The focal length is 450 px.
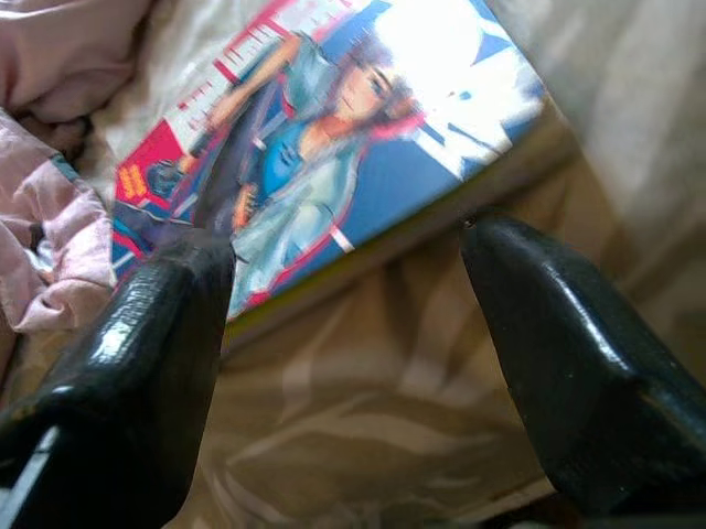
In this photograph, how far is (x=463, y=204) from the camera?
100mm

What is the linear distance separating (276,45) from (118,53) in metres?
0.18

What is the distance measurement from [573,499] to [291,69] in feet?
0.47

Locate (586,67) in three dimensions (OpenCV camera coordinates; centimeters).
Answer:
(5.1, -4.1, 9.4)

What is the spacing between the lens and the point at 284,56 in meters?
0.16

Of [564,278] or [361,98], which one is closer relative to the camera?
[564,278]

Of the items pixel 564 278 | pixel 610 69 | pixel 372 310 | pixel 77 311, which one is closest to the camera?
pixel 564 278

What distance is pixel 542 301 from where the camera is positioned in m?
0.07

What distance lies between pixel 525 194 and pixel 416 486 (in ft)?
0.30

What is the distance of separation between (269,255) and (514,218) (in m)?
0.07

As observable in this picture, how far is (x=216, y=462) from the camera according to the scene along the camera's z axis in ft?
0.48

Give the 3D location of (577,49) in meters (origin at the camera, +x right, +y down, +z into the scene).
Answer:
(0.050, -0.046, 0.096)

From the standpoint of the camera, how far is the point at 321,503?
13.7 cm

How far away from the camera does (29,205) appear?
0.27 meters

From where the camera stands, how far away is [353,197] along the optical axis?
10.8 centimetres

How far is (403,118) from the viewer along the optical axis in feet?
0.35

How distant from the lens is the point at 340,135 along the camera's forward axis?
12.0 centimetres

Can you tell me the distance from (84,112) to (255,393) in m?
0.27

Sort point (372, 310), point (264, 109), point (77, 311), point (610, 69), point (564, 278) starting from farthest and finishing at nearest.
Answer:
point (77, 311), point (264, 109), point (372, 310), point (610, 69), point (564, 278)

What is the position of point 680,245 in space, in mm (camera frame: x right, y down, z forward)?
(65, -2, 86)

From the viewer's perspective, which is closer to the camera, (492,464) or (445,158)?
(445,158)

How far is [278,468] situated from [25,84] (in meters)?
0.29
